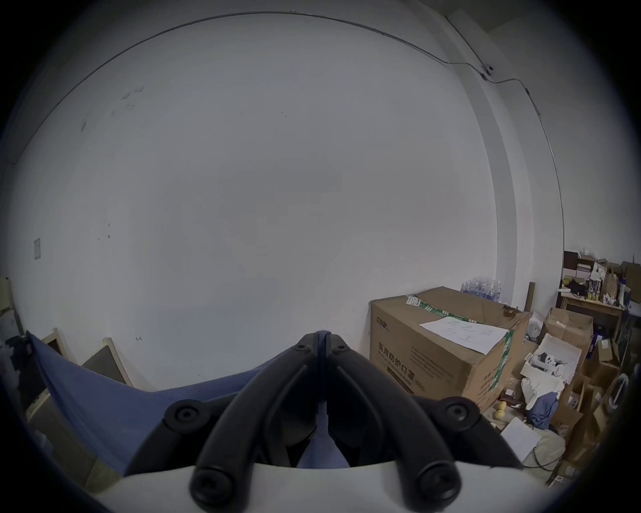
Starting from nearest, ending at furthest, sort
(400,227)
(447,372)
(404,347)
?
(447,372) → (404,347) → (400,227)

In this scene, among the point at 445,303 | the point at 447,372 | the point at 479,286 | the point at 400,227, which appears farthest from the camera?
the point at 479,286

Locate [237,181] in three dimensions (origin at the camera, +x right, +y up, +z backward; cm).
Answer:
(-35.2, 32.2, -72.4)

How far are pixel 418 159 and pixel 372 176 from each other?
368 mm

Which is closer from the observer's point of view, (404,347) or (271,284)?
(404,347)

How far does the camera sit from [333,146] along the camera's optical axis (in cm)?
80.9

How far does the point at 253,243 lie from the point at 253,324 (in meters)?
0.368

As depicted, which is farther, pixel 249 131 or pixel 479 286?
pixel 479 286

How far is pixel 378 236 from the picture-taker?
2.989 feet

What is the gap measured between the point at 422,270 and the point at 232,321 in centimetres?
103.7

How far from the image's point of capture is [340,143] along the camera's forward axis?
0.815 meters

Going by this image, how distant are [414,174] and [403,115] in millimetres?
394

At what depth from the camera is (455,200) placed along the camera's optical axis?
103.2 cm

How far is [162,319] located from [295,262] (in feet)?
2.385

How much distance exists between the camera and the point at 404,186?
36.36 inches

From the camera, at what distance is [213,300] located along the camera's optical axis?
2.438 feet

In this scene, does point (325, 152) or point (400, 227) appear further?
point (400, 227)

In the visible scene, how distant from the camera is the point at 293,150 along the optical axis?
2.519 feet

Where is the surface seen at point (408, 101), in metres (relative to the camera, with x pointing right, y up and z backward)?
(0.571, 1.009, -0.872)

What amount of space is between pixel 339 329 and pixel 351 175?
757mm

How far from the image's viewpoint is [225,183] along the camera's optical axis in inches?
28.00

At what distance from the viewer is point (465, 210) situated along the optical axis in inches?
42.03

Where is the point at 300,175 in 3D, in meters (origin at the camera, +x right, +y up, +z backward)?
(-0.085, 0.359, -0.790)
